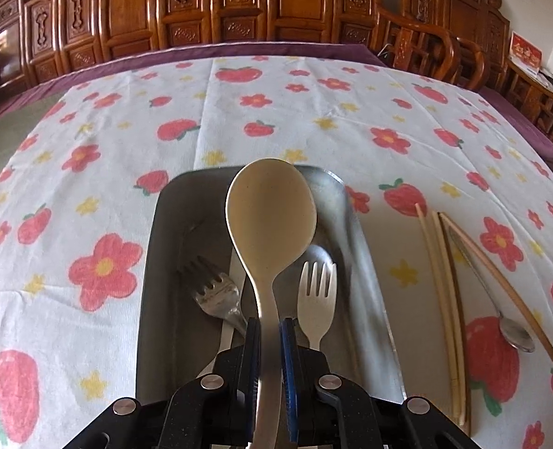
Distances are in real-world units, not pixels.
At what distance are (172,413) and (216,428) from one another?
0.50 inches

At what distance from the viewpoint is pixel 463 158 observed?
33.2cm

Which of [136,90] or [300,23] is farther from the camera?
[300,23]

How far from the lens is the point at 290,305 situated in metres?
0.186

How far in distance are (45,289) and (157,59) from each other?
0.968 meters

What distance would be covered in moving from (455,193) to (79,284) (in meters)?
0.382

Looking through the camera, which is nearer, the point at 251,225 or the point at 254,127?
the point at 251,225

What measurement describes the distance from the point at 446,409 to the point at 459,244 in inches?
6.04

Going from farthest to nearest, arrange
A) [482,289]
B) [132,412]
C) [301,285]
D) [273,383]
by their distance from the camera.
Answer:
1. [482,289]
2. [301,285]
3. [273,383]
4. [132,412]

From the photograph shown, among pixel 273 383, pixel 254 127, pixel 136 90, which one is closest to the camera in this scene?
pixel 273 383

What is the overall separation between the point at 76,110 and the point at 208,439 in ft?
1.730

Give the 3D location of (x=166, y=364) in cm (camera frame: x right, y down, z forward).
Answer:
(-6.4, 7.9, 14.0)

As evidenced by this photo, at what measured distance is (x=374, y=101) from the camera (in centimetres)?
40.4

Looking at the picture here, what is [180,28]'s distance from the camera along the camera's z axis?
0.920 meters

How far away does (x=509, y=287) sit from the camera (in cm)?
20.4

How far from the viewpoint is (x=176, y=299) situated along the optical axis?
0.179 metres

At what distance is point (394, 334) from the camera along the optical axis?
0.176 m

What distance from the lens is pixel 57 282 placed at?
0.183m

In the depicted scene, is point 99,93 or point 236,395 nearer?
point 236,395

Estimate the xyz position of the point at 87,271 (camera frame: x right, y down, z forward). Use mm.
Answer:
(-153, 34, 192)

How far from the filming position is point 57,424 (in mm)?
113

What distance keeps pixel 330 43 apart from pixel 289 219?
1194mm

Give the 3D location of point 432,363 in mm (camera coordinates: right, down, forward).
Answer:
(111, 94, 161)
